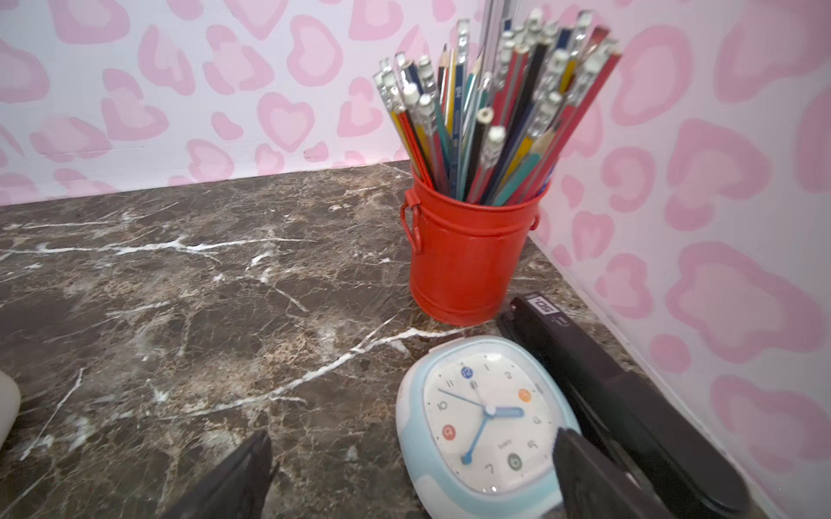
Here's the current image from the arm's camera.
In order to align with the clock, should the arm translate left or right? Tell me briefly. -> That's right.
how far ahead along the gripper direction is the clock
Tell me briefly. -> Looks like 53 millimetres.
